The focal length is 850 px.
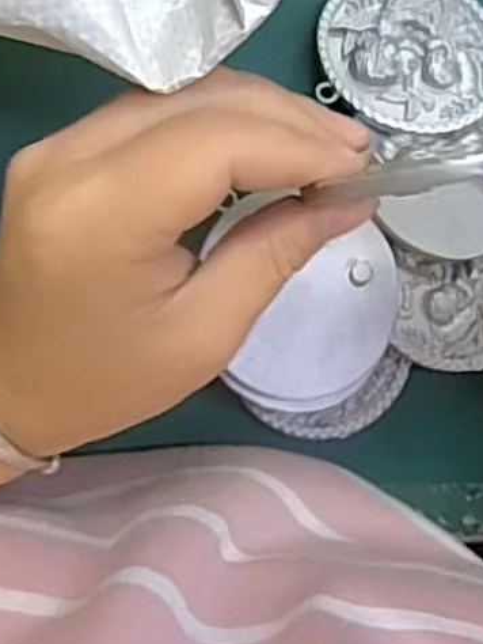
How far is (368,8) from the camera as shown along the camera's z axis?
0.329 m

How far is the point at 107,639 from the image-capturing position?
0.718 ft

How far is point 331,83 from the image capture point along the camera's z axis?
0.319 m

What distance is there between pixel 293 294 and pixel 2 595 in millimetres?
142

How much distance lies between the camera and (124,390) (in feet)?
0.692

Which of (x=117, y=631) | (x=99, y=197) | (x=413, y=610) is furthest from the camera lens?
(x=413, y=610)

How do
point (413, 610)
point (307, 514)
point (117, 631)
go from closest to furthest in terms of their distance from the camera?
point (117, 631)
point (413, 610)
point (307, 514)

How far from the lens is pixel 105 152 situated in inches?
7.21

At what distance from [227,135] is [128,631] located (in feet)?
0.405

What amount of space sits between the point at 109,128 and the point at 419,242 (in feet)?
0.530

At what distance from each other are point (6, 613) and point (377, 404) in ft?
0.563

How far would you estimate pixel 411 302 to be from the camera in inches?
13.02

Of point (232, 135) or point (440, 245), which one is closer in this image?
point (232, 135)

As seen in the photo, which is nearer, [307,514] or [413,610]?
[413,610]

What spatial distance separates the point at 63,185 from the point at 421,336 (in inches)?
7.37

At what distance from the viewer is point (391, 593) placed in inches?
10.29

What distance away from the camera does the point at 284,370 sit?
309 millimetres

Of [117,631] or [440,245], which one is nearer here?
[117,631]

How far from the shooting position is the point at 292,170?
7.45 inches

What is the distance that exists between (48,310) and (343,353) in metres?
0.148

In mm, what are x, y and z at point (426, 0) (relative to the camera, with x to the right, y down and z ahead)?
(75, -130, 333)

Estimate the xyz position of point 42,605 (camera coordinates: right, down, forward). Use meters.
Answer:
(-0.049, 0.067, 0.219)

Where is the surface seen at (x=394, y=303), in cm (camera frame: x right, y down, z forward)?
(5.5, -0.8, 31.8)
